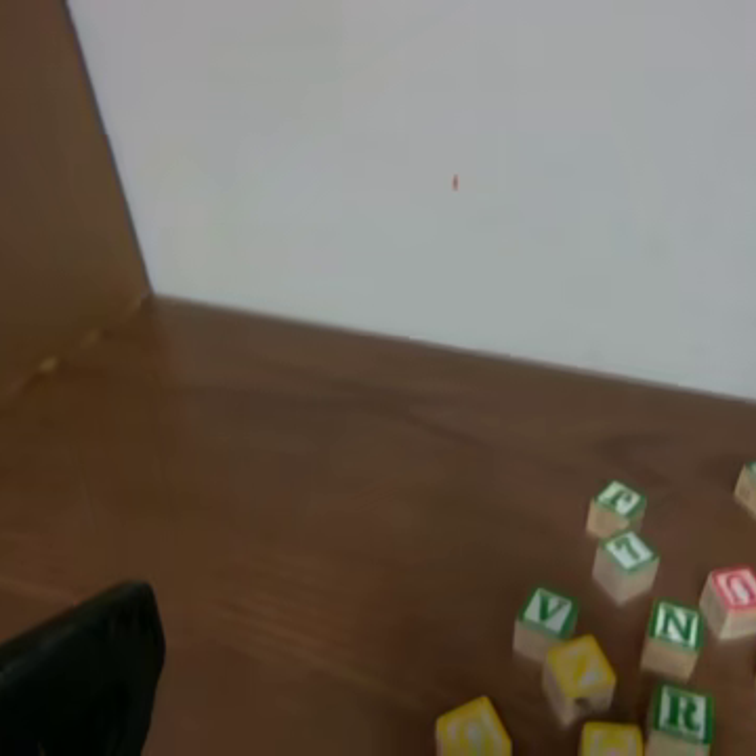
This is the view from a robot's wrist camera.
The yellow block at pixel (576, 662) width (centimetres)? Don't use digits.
three centimetres
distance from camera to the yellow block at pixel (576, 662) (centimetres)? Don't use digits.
thirty-eight centimetres
